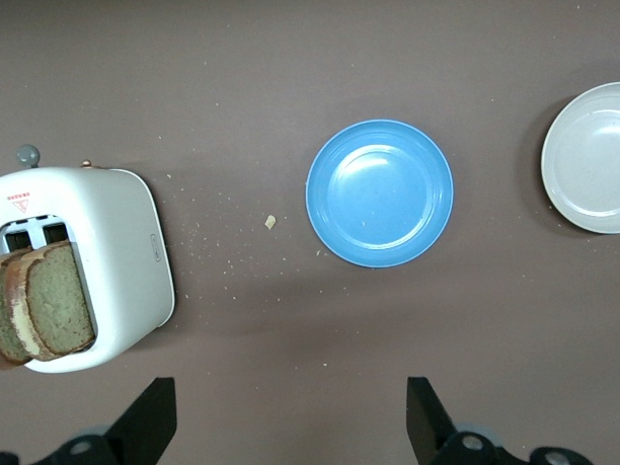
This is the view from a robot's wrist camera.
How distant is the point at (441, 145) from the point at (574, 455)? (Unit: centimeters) 49.3 centimeters.
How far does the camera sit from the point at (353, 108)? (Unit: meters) 0.540 meters.
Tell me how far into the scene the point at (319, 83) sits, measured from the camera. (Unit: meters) 0.539 meters.
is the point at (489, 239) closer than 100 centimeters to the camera Yes.
